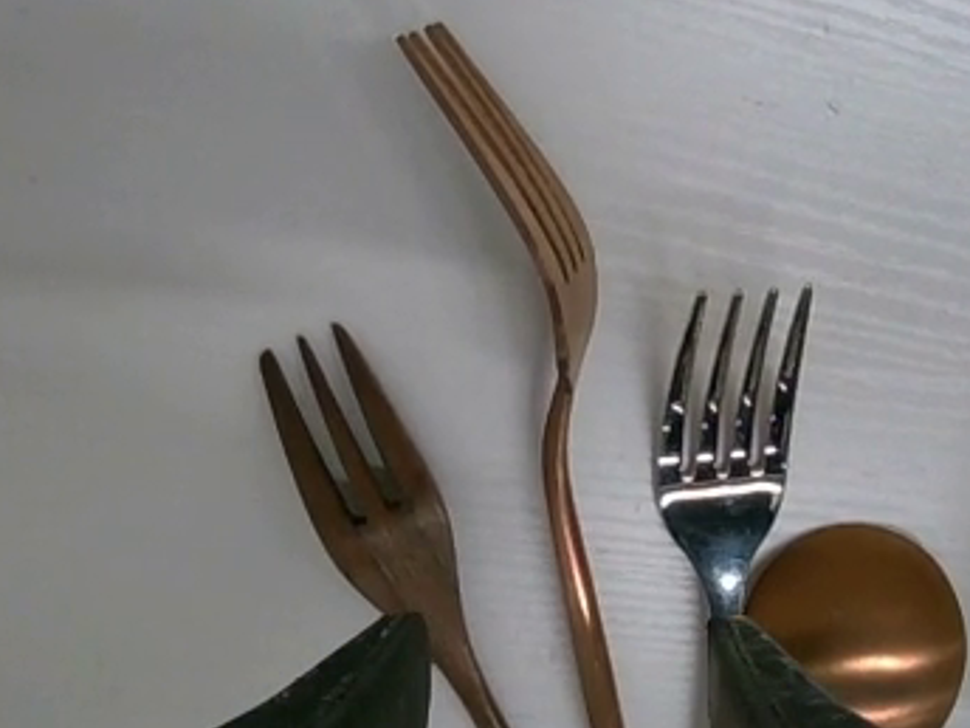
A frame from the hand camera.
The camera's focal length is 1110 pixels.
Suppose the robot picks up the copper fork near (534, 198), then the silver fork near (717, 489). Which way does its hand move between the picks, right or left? Right.
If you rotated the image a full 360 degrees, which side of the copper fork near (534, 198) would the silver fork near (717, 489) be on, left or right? Right.
